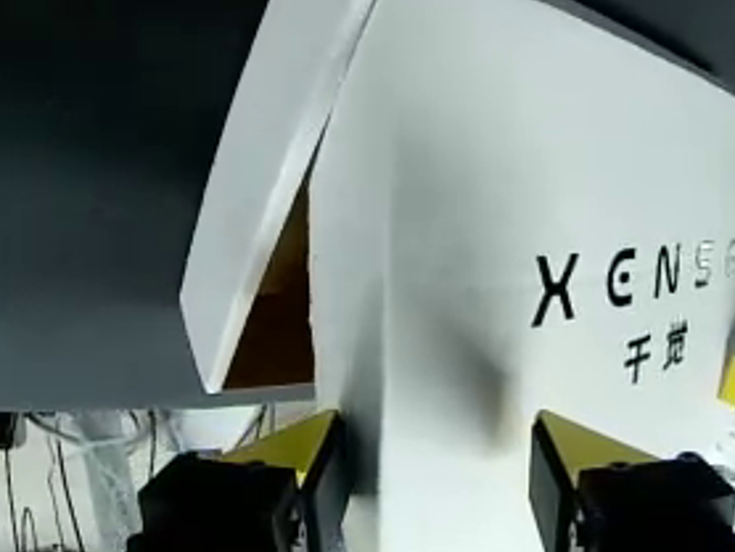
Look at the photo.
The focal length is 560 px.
Depth ordering question: point (25, 233) in front of point (675, 479) relative to the camera?
=> no
i need the depth for point (662, 217)
[m] Number only.
=> 0.142
Do you think point (6, 326) or point (334, 188) is closer to the camera?
=> point (334, 188)
How far do you reckon point (6, 326) is from point (35, 43) in m? Number only.
=> 0.109
